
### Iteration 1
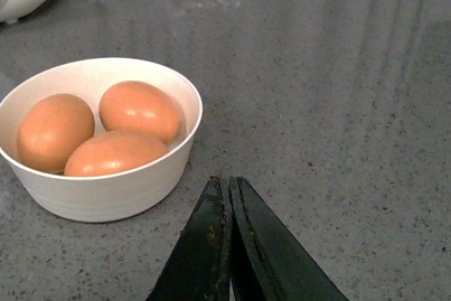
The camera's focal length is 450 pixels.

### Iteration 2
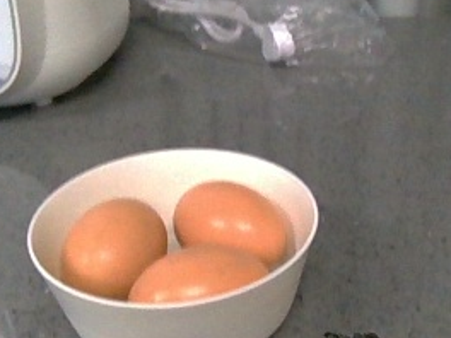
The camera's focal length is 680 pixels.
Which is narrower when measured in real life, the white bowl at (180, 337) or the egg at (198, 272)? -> the egg
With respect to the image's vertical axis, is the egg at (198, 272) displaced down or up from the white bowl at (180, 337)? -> up
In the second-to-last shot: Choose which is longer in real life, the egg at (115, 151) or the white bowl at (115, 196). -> the white bowl
